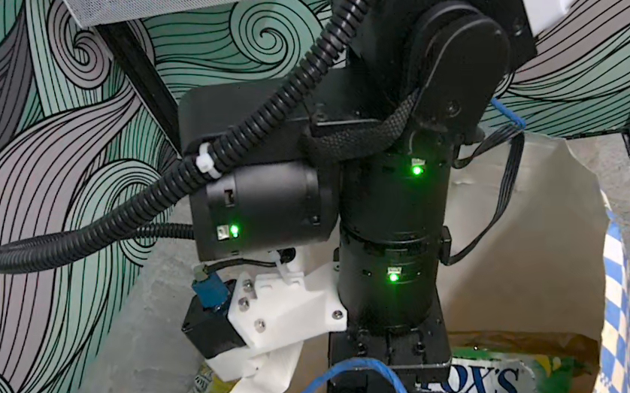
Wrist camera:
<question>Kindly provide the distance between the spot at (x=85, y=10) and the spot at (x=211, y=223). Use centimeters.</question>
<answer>58.3cm</answer>
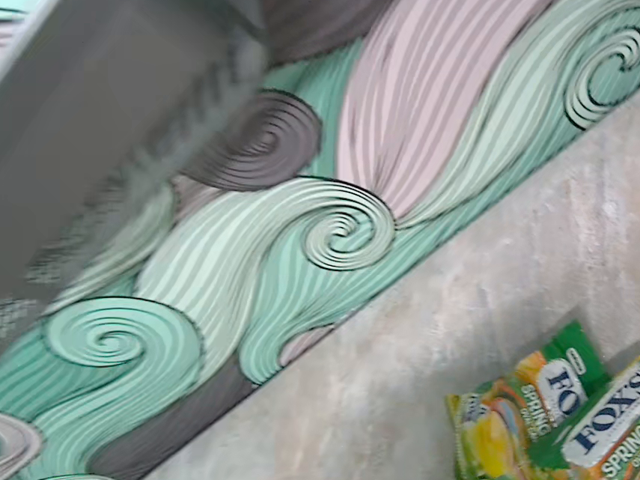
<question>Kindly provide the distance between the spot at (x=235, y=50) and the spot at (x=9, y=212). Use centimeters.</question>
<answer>14.6cm</answer>
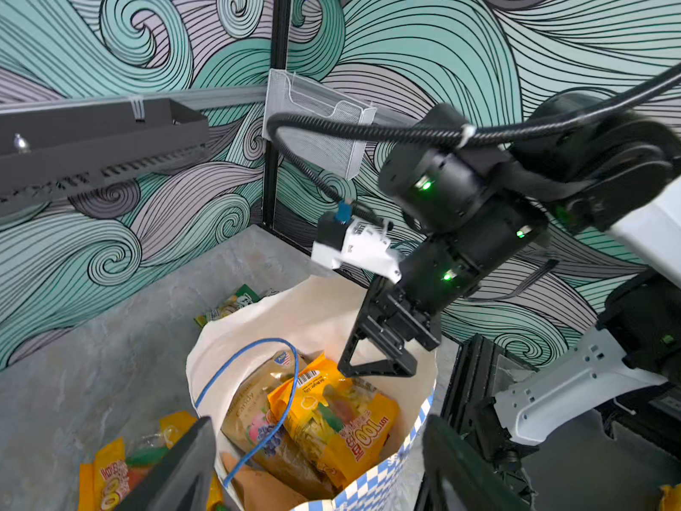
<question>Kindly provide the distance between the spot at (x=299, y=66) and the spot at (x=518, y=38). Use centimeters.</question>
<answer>47.5cm</answer>
